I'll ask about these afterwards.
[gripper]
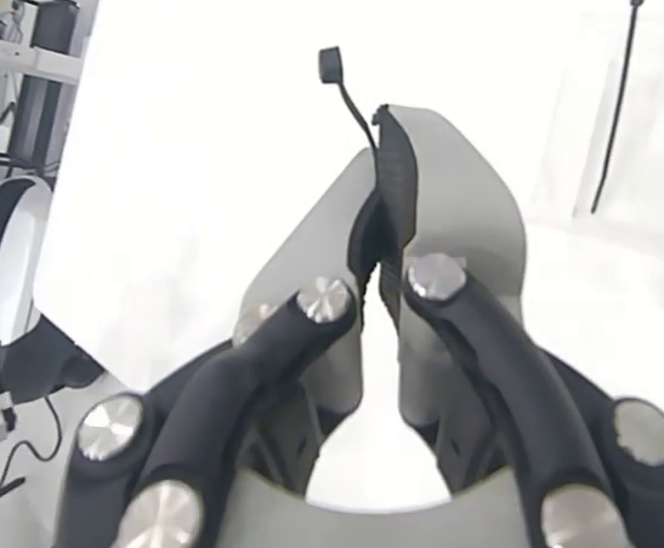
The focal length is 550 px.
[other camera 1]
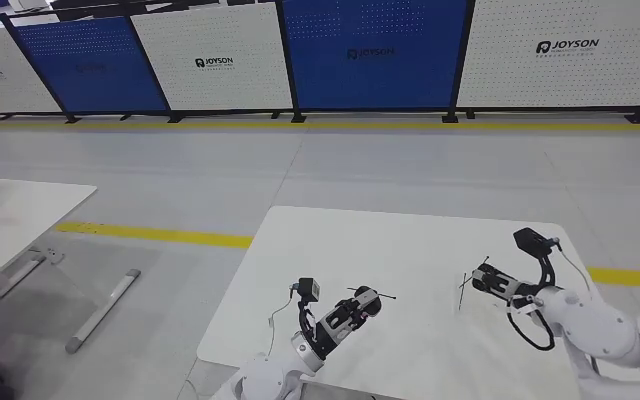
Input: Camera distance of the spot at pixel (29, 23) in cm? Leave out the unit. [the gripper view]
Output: 245.5
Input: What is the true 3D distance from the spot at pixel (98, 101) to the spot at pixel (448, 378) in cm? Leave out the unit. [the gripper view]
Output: 63.8
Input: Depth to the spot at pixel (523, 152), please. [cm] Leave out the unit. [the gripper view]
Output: 26.6
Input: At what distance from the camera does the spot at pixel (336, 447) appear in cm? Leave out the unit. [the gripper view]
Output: 36.7
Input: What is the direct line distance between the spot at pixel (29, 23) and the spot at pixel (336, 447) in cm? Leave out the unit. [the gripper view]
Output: 277.6
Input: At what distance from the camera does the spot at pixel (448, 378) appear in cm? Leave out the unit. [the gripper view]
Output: 8.8
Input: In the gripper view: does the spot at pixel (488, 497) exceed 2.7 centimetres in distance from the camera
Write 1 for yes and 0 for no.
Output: 1
